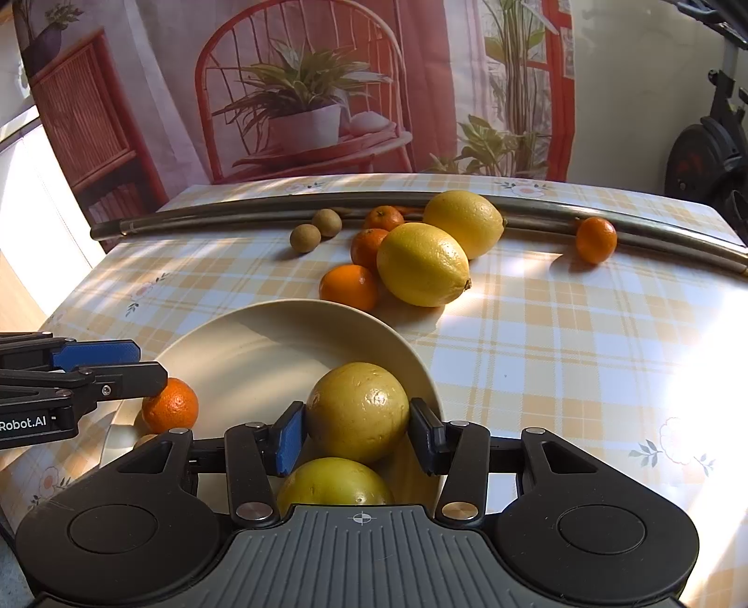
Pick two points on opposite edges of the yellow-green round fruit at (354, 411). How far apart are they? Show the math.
True size ≈ 3.9 cm
Edges: (306, 402), (407, 421)
Size in pixels = sqrt((407 - 306)^2 + (421 - 402)^2) = 103 px
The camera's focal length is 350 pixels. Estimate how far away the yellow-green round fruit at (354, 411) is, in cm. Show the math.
Distance from the camera = focal length * true size / size in pixels = 350 * 3.9 / 103 = 13.3 cm
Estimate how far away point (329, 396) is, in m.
0.125
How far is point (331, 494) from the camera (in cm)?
10.2
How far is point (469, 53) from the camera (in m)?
0.542
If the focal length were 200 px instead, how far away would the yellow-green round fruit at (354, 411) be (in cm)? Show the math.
Distance from the camera = focal length * true size / size in pixels = 200 * 3.9 / 103 = 7.6 cm
